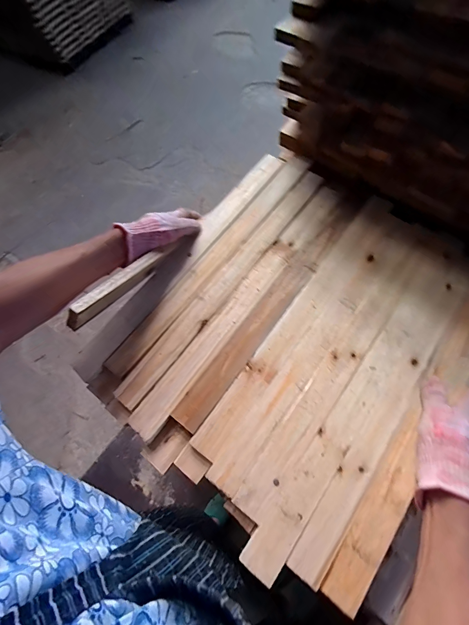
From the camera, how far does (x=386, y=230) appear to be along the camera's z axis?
0.503 m

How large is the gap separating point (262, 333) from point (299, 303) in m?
0.073

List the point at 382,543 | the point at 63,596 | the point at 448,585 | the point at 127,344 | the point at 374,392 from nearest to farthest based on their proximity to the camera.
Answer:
the point at 63,596 → the point at 448,585 → the point at 382,543 → the point at 374,392 → the point at 127,344

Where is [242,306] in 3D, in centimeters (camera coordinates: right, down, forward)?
(1.3, -1.0, 47.0)

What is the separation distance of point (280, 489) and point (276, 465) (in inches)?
1.05

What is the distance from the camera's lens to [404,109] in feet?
1.297

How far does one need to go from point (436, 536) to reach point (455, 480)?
0.057 meters

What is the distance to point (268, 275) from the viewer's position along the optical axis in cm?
48.6

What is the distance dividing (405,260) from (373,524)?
361 millimetres

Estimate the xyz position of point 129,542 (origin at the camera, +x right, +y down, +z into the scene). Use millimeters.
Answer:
(-94, 206, 279)

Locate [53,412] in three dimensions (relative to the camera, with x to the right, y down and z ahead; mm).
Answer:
(-1131, 627, 1948)

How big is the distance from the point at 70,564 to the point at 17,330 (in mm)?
242

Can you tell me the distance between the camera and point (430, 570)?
293 millimetres

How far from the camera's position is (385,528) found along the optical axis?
35.2 cm

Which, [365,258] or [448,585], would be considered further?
[365,258]

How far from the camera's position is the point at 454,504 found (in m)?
0.311

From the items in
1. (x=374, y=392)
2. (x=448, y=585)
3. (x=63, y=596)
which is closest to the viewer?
(x=63, y=596)

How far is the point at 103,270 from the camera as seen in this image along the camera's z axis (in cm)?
42.9

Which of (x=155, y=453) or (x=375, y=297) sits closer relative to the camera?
(x=155, y=453)

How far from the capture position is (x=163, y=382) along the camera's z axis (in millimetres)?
432

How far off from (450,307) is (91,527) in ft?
1.674

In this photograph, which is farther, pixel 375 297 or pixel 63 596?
pixel 375 297

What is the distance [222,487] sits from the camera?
38.0cm
